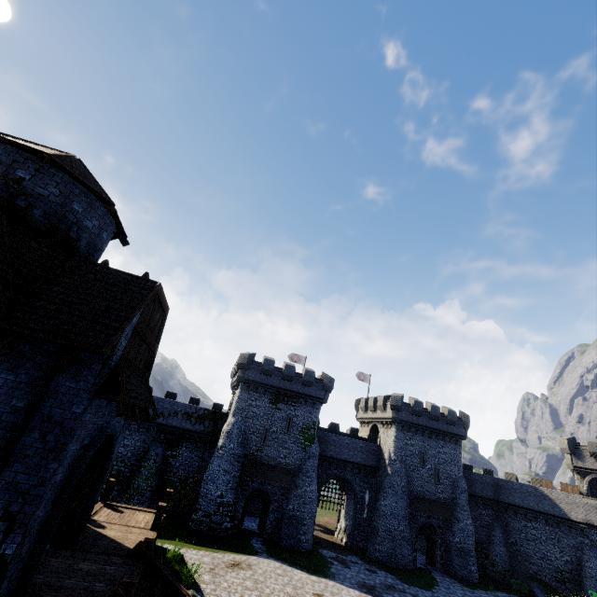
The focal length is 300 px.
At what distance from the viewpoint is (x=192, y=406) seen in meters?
34.0

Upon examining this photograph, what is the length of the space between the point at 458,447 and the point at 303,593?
90.5ft

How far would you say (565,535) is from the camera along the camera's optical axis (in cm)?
3331

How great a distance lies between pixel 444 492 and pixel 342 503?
12.5 m

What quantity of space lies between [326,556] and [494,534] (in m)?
23.1

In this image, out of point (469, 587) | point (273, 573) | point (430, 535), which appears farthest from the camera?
point (430, 535)

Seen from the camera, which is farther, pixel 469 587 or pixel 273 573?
pixel 469 587

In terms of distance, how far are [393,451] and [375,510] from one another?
22.2ft

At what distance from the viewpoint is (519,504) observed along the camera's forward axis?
36594mm

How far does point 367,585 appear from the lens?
79.5 ft

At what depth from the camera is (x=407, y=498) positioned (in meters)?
33.9

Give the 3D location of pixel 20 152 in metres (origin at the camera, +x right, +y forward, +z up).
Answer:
(-9.60, 10.29, 5.03)

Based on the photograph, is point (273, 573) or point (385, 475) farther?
point (385, 475)

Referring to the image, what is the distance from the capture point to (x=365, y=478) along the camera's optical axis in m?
37.0

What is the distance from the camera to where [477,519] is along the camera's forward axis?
37562mm

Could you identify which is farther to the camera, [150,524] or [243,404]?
[243,404]

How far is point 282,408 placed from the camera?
3416cm

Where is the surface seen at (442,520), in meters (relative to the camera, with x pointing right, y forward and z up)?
(16.72, 34.62, -25.81)

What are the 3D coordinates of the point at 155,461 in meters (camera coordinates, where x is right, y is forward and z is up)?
(-14.77, 30.80, -16.79)

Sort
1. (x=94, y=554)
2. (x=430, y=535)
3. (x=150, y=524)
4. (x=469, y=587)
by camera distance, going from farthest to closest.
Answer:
(x=430, y=535) > (x=469, y=587) > (x=150, y=524) > (x=94, y=554)

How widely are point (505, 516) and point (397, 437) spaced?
16957 millimetres

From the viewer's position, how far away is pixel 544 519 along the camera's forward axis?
35.0m

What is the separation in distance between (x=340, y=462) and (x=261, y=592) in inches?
764
